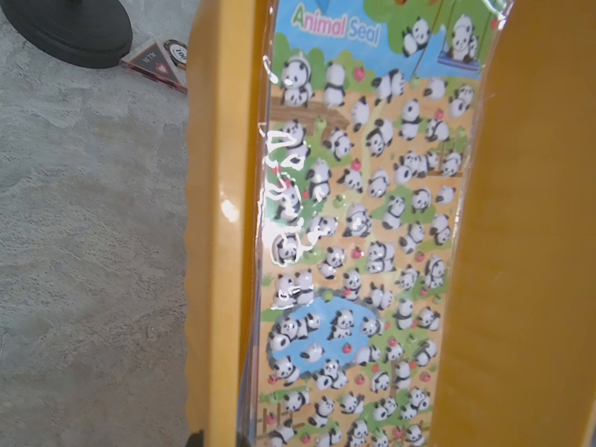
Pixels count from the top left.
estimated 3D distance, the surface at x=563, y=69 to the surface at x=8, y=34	350mm.
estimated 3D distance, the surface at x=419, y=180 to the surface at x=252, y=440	137mm.
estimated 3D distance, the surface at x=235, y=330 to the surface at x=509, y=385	176mm.
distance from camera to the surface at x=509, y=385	187mm.
